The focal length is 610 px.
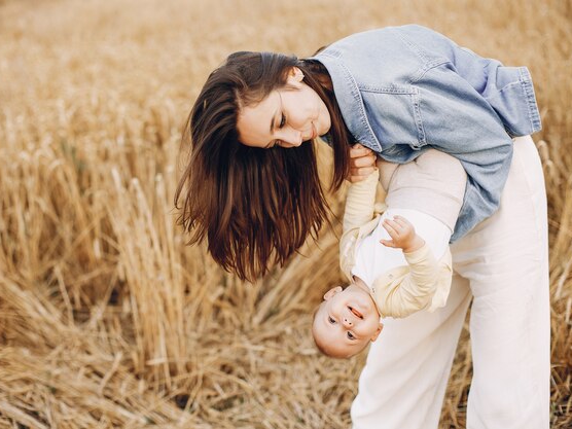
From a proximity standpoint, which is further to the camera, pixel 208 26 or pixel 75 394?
pixel 208 26

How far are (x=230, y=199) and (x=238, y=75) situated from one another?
29 centimetres

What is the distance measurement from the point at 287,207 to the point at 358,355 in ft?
3.32

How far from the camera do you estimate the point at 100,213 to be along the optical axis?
8.53ft

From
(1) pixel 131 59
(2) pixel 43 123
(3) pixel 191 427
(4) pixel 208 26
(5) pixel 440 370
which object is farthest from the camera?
(4) pixel 208 26

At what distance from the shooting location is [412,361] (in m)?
1.64

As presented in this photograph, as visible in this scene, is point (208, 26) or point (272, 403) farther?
point (208, 26)

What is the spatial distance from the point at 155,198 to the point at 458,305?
1.52 meters

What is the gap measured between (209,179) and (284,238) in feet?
0.85

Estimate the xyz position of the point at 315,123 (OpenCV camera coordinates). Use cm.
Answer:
(6, -19, 129)

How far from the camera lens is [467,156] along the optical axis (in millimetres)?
1269

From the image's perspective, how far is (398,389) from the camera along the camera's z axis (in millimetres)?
1665

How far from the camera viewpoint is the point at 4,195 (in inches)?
105

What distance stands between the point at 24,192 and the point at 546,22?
2891mm

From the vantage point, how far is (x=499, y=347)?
143 centimetres

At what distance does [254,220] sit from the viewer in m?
1.47

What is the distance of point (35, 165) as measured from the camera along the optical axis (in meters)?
2.64

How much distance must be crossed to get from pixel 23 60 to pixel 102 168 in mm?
2276

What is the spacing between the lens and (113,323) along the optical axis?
2.60 meters

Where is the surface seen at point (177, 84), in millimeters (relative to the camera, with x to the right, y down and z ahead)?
(-628, -750, 3526)

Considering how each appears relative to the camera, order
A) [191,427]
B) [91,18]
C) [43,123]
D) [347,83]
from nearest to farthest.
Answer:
[347,83]
[191,427]
[43,123]
[91,18]

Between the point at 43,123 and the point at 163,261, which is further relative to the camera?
the point at 43,123

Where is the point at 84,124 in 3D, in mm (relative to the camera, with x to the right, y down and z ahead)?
(-1034, -460, 3125)
